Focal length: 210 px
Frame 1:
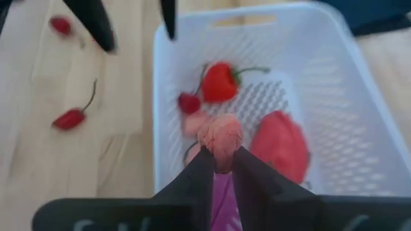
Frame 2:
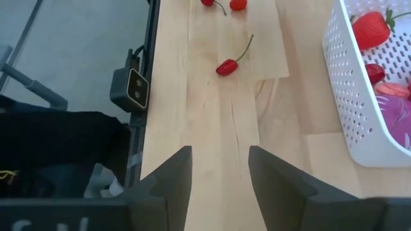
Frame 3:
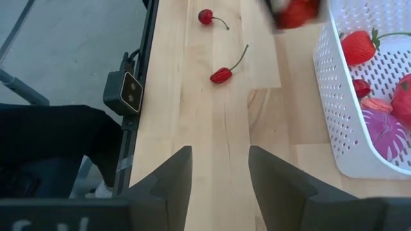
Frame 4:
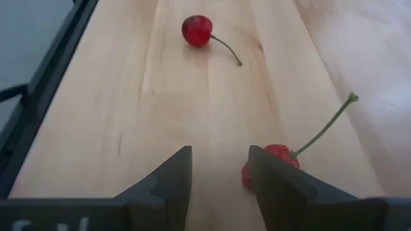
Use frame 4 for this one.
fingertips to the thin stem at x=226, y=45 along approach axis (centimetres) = 8
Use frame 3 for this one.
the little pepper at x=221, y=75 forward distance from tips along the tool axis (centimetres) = 19
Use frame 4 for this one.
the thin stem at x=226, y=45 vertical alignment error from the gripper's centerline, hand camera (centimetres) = up 5
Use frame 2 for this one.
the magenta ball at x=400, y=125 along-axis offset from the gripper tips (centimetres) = 6
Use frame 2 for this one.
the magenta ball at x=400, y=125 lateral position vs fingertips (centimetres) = right 15
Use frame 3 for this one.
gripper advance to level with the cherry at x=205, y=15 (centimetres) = 28
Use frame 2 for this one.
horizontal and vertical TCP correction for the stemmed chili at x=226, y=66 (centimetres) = right 2, then up 2
